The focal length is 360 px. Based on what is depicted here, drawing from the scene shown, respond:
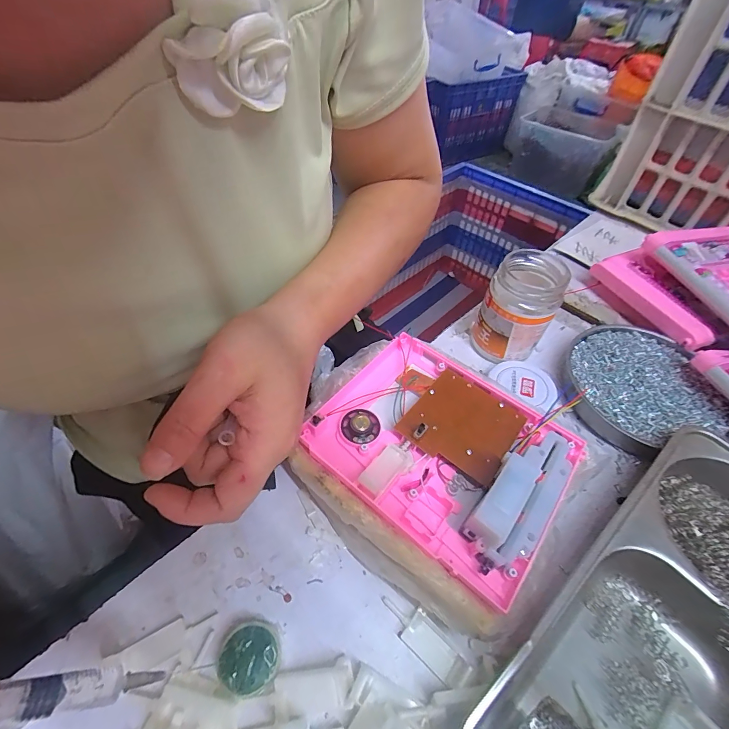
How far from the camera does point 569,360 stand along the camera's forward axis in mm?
338

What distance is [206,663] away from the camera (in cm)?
20.6

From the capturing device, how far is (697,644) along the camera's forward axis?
21.3 centimetres

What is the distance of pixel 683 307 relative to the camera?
0.353 meters

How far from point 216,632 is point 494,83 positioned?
2.781 meters

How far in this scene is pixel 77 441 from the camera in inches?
13.50

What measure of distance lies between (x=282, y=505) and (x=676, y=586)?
10.10 inches

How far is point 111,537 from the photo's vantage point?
2.381ft

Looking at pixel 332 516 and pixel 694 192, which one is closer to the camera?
pixel 332 516

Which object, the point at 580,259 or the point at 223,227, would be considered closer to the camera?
the point at 223,227

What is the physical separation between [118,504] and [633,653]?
839 millimetres

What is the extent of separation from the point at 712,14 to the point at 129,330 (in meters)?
0.624

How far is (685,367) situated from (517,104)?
251.7 cm

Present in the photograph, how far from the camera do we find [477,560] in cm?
21.7

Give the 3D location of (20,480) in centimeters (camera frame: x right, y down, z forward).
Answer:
(-51.9, 17.5, 54.7)

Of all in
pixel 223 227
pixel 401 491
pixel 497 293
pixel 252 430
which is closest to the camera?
pixel 252 430

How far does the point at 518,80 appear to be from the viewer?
6.824ft

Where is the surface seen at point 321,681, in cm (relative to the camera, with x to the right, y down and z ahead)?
(-2.3, 17.0, 19.4)

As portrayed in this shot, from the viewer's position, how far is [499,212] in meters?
1.230

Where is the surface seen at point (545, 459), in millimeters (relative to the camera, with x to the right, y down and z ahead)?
(120, 63, 240)

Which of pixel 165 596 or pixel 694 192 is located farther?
pixel 694 192

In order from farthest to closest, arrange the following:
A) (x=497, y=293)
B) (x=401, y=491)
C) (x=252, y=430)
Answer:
(x=497, y=293)
(x=401, y=491)
(x=252, y=430)

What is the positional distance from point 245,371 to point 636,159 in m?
0.588
